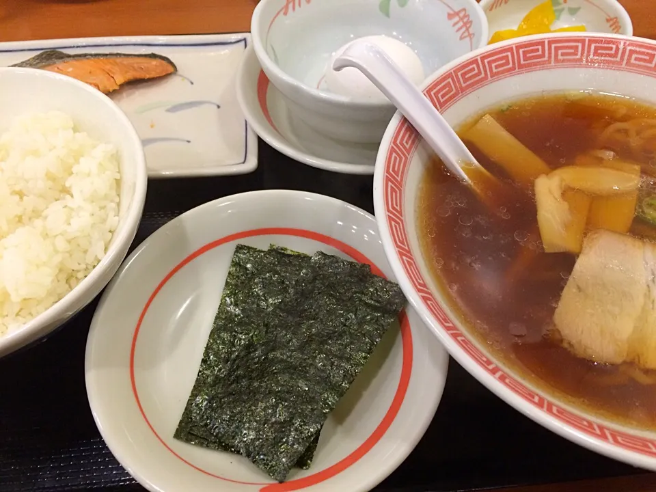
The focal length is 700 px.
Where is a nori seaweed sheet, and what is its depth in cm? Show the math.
Pixel: (285, 353)
Endpoints: (222, 447), (345, 261)
Span in the image = √((345 - 222)² + (447 - 261)²) = 223 px
Real span ≈ 10.1 cm
Depth = focal length × real span / span in the image = 700 × 10.1 / 223 = 31.7 cm
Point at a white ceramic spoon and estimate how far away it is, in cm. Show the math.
Pixel: (409, 104)
Endpoints: (352, 43), (484, 173)
Span in the image = √((484 - 352)² + (173 - 43)²) = 185 px
Real span ≈ 8.2 cm
Depth = focal length × real span / span in the image = 700 × 8.2 / 185 = 31.0 cm
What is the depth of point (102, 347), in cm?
31.1
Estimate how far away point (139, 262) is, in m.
0.332
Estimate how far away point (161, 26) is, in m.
0.466
